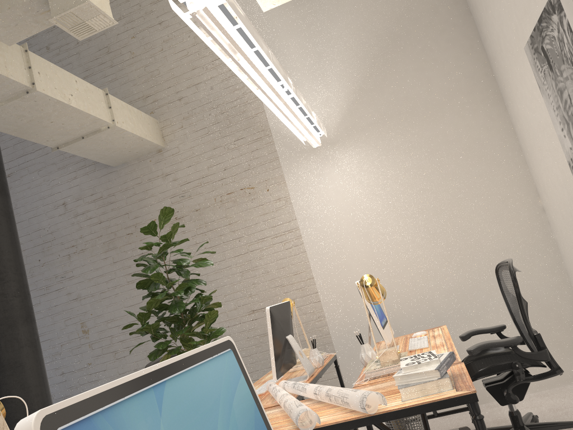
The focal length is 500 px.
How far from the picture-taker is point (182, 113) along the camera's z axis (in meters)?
4.90

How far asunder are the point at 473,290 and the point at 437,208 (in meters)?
0.74

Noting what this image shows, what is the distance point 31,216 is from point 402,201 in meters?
3.85

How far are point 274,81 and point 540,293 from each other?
8.98 ft

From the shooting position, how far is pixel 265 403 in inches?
104

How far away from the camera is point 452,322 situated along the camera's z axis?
4.12 meters

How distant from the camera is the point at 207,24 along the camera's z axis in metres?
2.03

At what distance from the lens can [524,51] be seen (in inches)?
129

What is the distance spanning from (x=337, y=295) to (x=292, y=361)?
51.3 inches

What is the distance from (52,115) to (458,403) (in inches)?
131

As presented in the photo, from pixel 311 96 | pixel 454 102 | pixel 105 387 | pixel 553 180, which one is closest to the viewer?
pixel 105 387

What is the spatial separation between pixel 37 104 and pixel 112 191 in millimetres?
1671

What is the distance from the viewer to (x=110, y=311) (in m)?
4.94

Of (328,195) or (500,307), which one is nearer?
(500,307)

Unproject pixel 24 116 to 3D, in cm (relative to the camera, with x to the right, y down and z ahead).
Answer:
(-188, -76, 355)

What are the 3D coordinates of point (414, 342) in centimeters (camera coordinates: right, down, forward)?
(81, 75, 311)

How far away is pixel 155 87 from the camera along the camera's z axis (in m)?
5.01

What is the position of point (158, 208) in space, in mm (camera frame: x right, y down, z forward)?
(-1261, -145, 4893)

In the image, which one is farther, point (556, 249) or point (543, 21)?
point (556, 249)

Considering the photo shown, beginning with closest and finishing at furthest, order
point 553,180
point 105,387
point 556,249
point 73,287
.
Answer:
point 105,387
point 553,180
point 556,249
point 73,287

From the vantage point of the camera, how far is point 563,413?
3.34 metres

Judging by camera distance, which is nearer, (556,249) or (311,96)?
(556,249)

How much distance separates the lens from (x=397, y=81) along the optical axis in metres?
4.38
